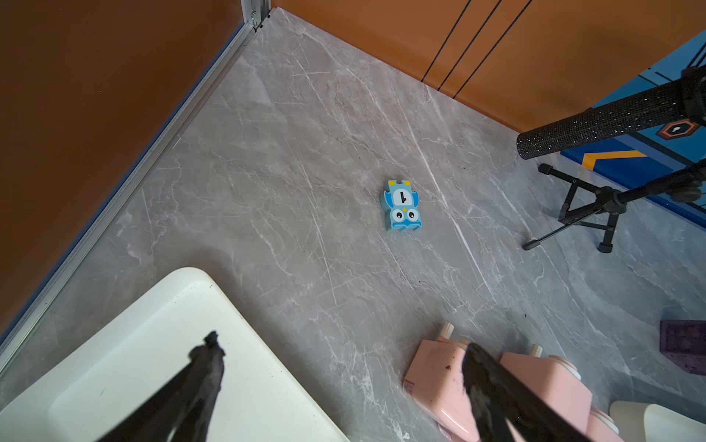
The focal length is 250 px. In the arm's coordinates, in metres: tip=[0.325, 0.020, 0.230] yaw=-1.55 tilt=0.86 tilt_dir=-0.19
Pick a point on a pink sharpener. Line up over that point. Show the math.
Pink sharpener: pixel (431, 375)
Going straight down, the gripper lands at: (303, 332)
Error right in the picture ≈ 0.129 m
Error up in the picture ≈ -0.038 m
Picture right, in the arm's axes = (cos(yaw), sin(yaw)) = (cos(-1.55), sin(-1.55)) = (0.021, -1.000)
Picture up, in the arm's axes = (-sin(yaw), cos(yaw)) = (1.000, 0.021)
Move = error right × picture right + error up × picture up = 0.129 × (0.021, -1.000) + (-0.038) × (1.000, 0.021) = (-0.035, -0.130) m
Goal = tip + move = (0.325, 0.020) + (-0.035, -0.130) = (0.290, -0.110) m
Distance to move = √((-0.035)² + (-0.130)²) = 0.135 m
Lined up before moving (within 0.02 m)? 0.135 ≥ 0.02, so no
